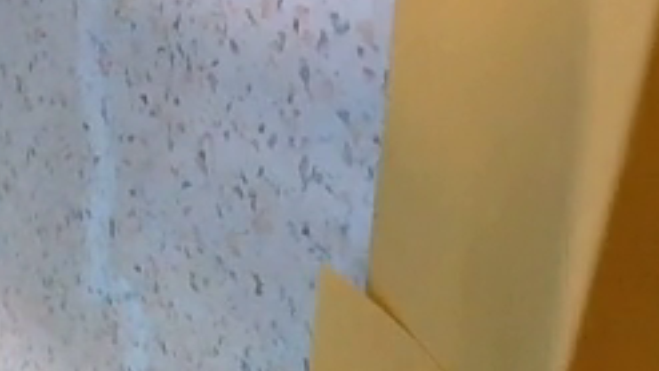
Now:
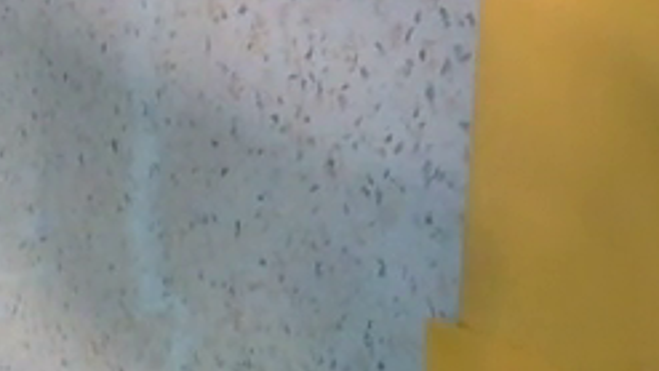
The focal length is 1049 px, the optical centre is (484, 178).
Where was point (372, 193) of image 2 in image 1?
[246, 193]
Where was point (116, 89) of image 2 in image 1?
out of view
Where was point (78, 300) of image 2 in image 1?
out of view
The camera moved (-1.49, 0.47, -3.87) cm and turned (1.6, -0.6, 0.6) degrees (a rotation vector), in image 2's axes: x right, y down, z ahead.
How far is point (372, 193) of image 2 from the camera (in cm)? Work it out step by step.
Same point in image 1: (246, 193)
Lens distortion: small
With the camera's turn undone = (246, 193) rotated by (-1.6, 0.6, -0.6) degrees = (258, 225)
Disparity in x = 258 - 372 = -114 px
Pixels from centre = 258 - 484 = -226 px
Depth = (focal length · move right - pixels from centre · move ahead) / disparity = (1049 · (-1.49) - (-226) · (-3.87)) / (-114) = (-1563.01 - 874.62) / (-114) = -2437.63 / (-114) = 21.4 cm
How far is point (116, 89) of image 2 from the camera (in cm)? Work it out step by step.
Same point in image 1: out of view, so can't triangulate
Estimated depth ≈ 30.1 cm
